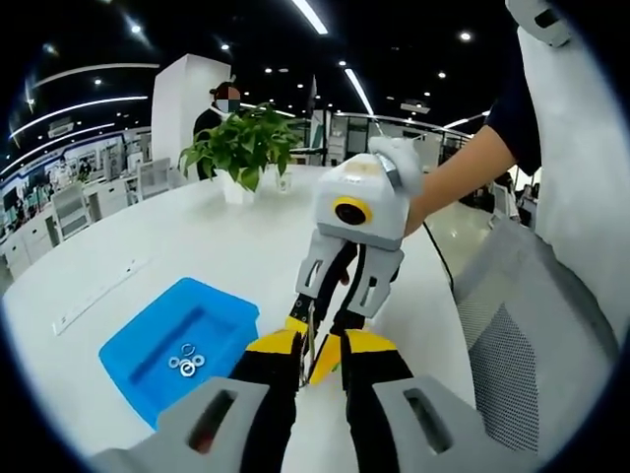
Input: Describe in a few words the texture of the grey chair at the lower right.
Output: Fine perforated mesh
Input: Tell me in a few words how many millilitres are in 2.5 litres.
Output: 2,500 millilitres
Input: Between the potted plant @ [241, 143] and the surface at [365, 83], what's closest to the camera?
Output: The potted plant @ [241, 143].
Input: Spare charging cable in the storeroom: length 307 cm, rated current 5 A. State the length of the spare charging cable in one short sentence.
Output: The spare charging cable is 307 cm long.
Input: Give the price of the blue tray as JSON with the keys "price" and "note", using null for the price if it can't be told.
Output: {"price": null, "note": "The photo doesn't show what the blue tray cost."}
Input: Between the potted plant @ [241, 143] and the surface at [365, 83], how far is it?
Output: 471.9 centimeters.
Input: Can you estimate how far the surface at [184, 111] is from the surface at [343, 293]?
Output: 325.4 centimeters.
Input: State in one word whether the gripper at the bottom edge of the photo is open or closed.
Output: Open
